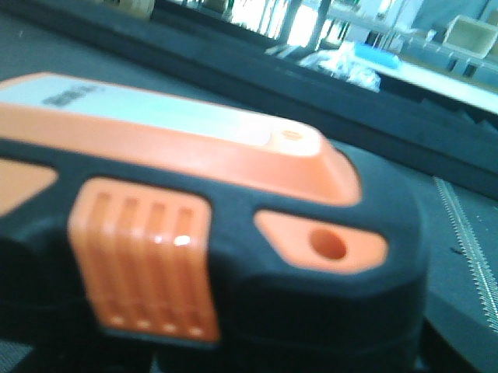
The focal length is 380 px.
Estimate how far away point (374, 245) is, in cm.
6.3
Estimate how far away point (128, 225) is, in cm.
5.9
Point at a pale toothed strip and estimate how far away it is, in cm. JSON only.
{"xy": [467, 248], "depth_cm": 46.2}
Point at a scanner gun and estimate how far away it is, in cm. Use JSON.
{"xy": [195, 232], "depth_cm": 6.0}
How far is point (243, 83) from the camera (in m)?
0.671
